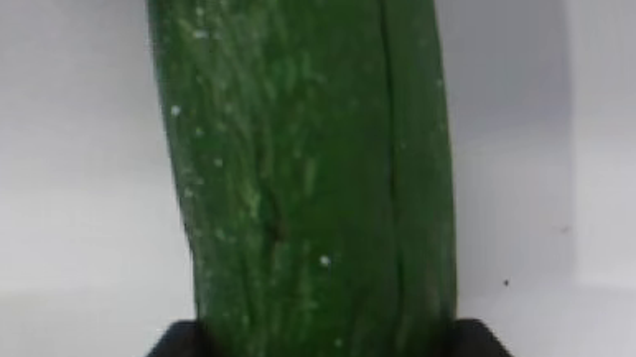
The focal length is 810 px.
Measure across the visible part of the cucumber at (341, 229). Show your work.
Real size ≈ 3.7 cm
Opposite edges: (189, 247), (453, 216)
Size in pixels = √((453 − 189)² + (247 − 216)²) = 266 px
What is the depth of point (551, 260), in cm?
14.7
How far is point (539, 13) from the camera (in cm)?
14.6
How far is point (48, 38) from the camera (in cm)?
14.7
